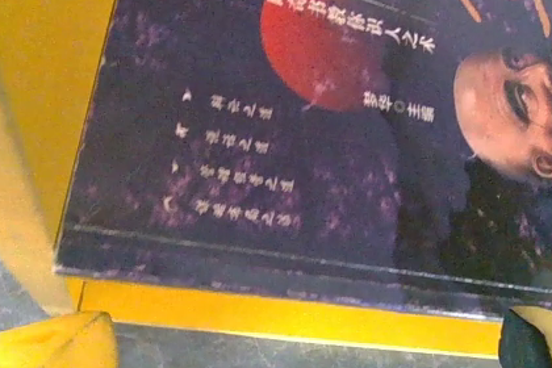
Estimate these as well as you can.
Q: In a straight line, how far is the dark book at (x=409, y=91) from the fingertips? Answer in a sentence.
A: I estimate 7.3 centimeters.
